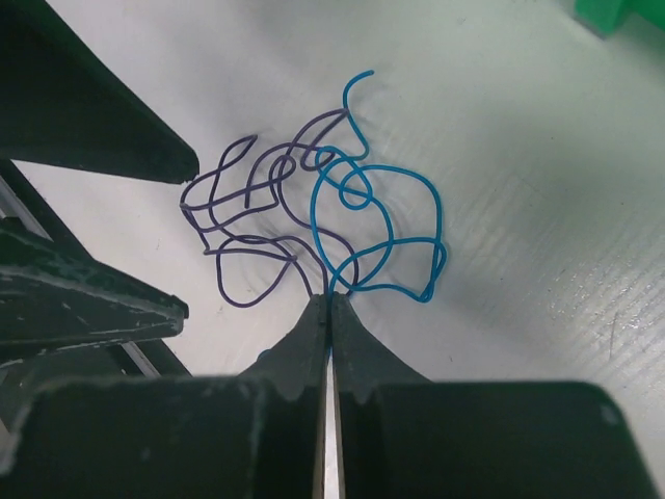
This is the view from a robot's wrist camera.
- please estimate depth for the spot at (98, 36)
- 248 millimetres.
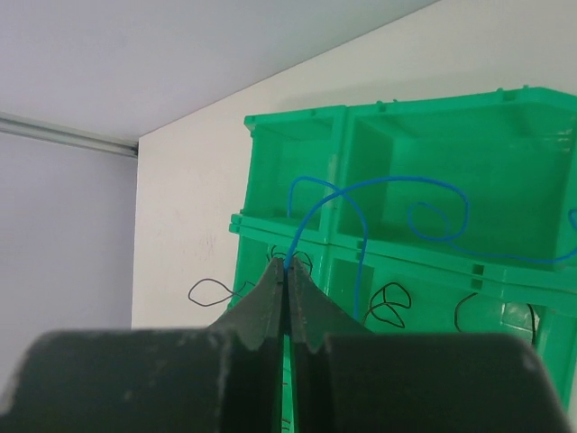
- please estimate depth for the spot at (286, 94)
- 462 millimetres.
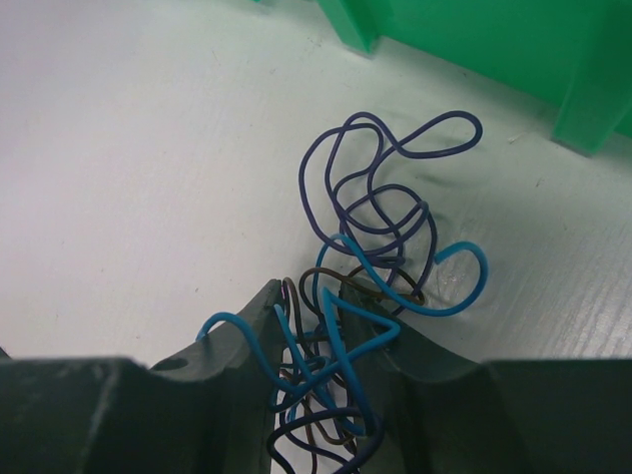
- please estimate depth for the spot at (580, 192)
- 124 millimetres.
